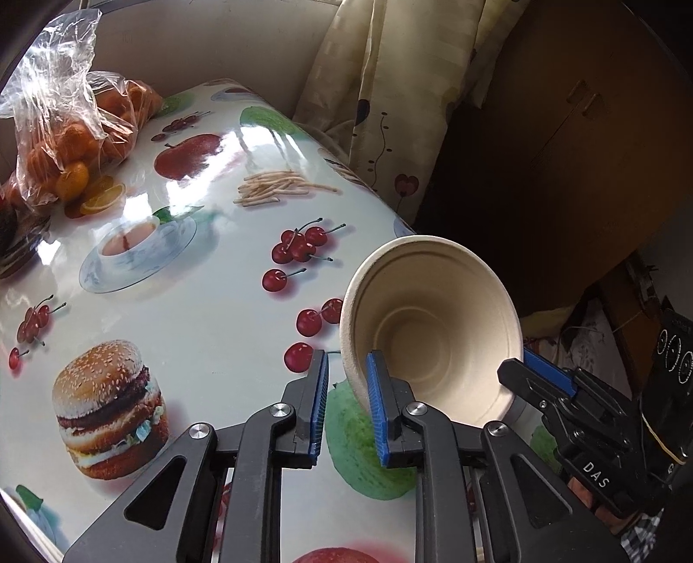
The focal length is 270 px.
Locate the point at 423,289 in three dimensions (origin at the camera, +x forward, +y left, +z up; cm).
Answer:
(17.5, -5.3, 0.2)

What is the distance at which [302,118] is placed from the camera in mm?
519

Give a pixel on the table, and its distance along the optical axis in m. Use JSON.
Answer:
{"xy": [208, 312], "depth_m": 0.159}

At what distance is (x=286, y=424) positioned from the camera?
75 millimetres

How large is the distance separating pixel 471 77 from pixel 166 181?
79.0 centimetres

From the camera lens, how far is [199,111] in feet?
0.854

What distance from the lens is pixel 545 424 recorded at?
0.112 meters

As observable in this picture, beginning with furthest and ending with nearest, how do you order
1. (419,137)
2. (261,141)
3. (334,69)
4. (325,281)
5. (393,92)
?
(334,69) → (419,137) → (393,92) → (261,141) → (325,281)

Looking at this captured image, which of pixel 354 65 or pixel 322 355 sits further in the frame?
pixel 354 65

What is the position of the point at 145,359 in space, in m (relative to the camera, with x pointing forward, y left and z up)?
(0.128, 0.124, -0.042)

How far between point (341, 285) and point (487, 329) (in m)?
0.111

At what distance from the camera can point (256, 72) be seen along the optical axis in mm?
375

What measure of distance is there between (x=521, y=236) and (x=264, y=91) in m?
0.796

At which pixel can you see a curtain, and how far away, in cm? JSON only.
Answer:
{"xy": [390, 87], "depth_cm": 30.1}

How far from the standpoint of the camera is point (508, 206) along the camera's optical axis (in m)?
0.672

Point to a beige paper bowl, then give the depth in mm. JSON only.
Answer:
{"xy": [433, 320], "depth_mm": 182}

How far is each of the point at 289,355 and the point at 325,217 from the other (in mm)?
122

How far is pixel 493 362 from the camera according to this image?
15.6 centimetres

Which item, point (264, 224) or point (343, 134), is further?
point (343, 134)

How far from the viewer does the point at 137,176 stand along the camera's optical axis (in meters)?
0.190
